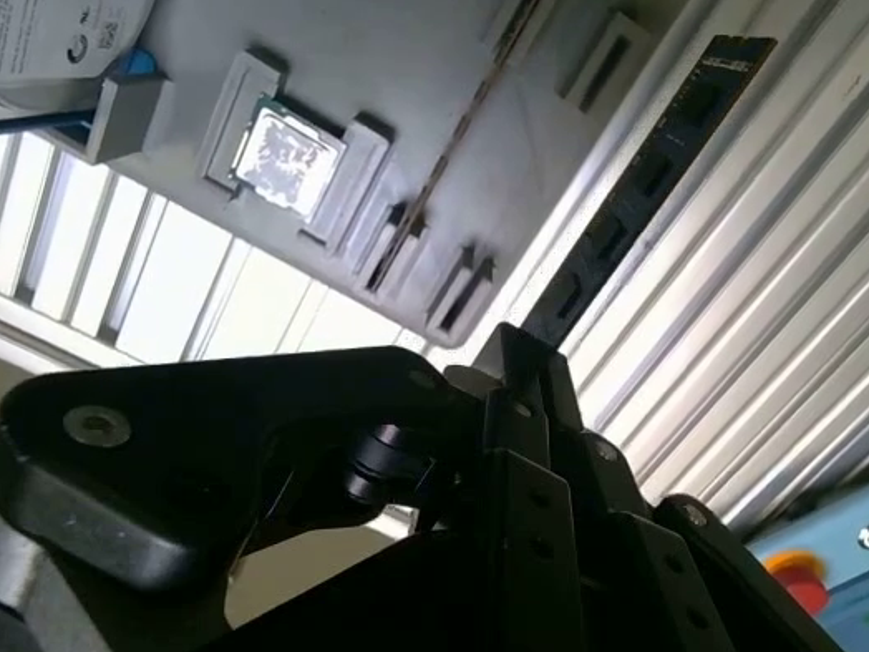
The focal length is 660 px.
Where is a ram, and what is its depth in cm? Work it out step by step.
Pixel: (649, 178)
Endpoints: (535, 333), (747, 38)
Size in the image = sqrt((747 - 535)**2 + (333 - 38)**2) = 363 px
True size ~ 7.6 cm
Depth = focal length * true size / size in the image = 660 * 7.6 / 363 = 13.8 cm
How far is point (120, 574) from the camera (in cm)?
6.6
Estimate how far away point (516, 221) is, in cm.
28.5
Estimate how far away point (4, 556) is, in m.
0.070
